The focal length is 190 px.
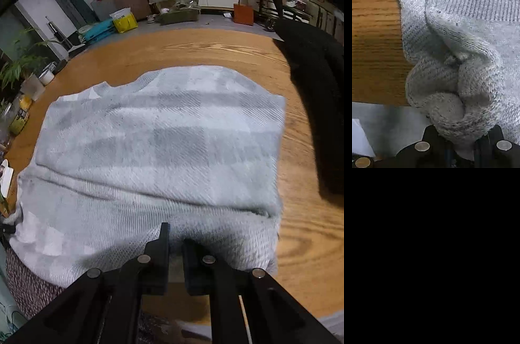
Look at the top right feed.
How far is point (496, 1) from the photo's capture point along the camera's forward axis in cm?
11.4

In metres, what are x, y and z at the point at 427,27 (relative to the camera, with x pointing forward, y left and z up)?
(0.125, 0.006, 0.037)

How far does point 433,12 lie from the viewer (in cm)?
12.2

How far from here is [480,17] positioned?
12.0cm

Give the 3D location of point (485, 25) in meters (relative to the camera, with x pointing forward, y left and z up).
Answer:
(0.120, -0.032, 0.038)

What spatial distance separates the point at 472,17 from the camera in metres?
0.120

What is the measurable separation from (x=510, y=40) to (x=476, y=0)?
1.41 inches

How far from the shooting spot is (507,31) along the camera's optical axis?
0.392ft

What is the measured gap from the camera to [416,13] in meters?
0.125

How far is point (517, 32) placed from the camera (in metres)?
0.119

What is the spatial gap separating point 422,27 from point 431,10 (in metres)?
0.013

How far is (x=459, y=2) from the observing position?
0.389ft

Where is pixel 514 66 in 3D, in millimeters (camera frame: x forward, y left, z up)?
(123, -53, 11)

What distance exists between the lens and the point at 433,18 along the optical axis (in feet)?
0.397
